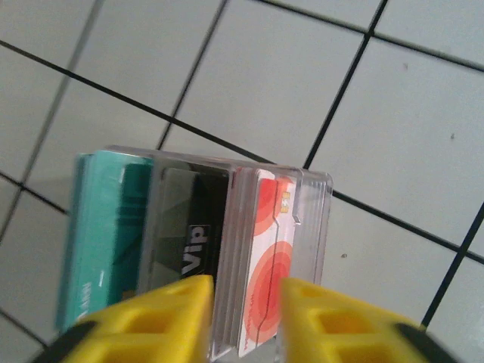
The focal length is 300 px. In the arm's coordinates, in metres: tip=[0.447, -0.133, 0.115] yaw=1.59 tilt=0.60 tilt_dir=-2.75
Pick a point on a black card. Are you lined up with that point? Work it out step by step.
Black card: at (185, 234)
Where the gripper would land, going straight down: (270, 262)
Offset right in the picture: about -0.043 m
Offset up in the picture: about 0.014 m
Picture right, in the arm's axes = (cos(yaw), sin(yaw)) = (cos(1.59), sin(1.59)) = (-0.019, 1.000)
Picture up, in the arm's axes = (-sin(yaw), cos(yaw)) = (-1.000, -0.019)
Move = offset right * picture right + offset up * picture up = -0.043 * (-0.019, 1.000) + 0.014 * (-1.000, -0.019) = (-0.013, -0.043) m
Goal = tip + move = (0.447, -0.133) + (-0.013, -0.043) = (0.434, -0.176) m
Distance to move = sqrt((-0.013)^2 + (-0.043)^2) = 0.045 m
Lined up (within 0.02 m)? 0.045 >= 0.02, so no
